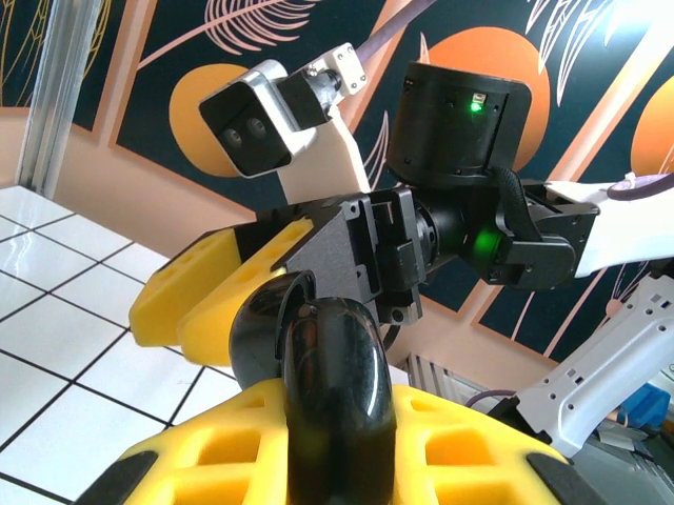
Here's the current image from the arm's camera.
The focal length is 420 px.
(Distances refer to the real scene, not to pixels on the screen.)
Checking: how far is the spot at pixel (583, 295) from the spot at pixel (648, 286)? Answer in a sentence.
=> As the crow flies, the spot at pixel (583, 295) to the spot at pixel (648, 286) is 349 mm.
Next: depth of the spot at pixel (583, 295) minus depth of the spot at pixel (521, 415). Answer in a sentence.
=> The spot at pixel (583, 295) is more remote from the camera than the spot at pixel (521, 415) by 292 mm.
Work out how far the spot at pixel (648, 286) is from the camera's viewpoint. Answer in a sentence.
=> The spot at pixel (648, 286) has a depth from the camera of 394 mm.
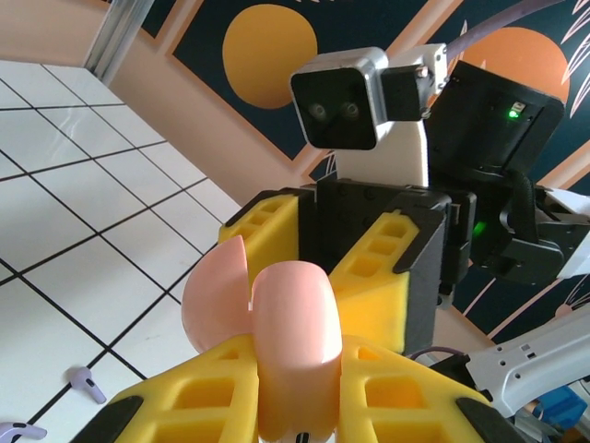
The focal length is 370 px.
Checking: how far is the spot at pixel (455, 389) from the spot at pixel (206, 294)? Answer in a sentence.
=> As the crow flies, the spot at pixel (455, 389) to the spot at pixel (206, 294) is 70 mm.
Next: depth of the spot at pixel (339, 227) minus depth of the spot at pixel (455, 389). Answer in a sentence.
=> The spot at pixel (339, 227) is more remote from the camera than the spot at pixel (455, 389) by 136 mm.
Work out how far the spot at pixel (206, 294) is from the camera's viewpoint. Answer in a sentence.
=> The spot at pixel (206, 294) has a depth from the camera of 107 mm.
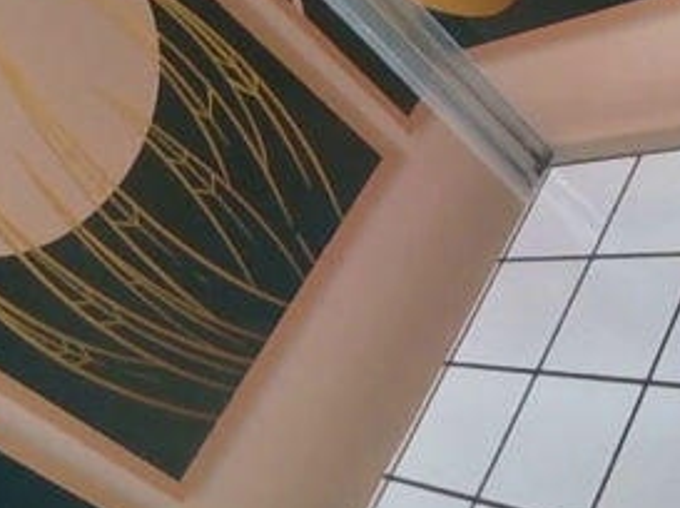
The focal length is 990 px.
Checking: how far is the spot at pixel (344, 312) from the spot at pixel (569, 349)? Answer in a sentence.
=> As the crow flies, the spot at pixel (344, 312) to the spot at pixel (569, 349) is 204 mm.
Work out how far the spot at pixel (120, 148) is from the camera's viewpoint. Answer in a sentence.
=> The spot at pixel (120, 148) has a depth from the camera of 716 mm.
